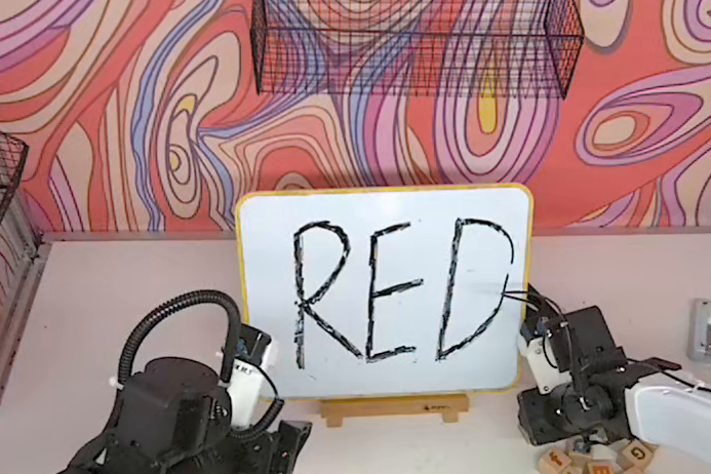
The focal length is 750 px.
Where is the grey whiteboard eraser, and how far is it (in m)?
(709, 322), 1.084 m
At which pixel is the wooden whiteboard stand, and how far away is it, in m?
(333, 410), 0.967 m
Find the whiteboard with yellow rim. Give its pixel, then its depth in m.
(357, 290), 0.914 m
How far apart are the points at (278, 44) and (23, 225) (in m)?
0.521
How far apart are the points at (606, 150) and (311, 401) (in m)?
0.603
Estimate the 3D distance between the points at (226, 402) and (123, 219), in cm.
62.7
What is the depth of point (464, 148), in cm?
114.6
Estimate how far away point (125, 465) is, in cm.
55.4
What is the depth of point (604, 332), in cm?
78.4
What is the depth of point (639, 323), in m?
1.104
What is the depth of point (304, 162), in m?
1.159
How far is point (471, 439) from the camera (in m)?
0.986
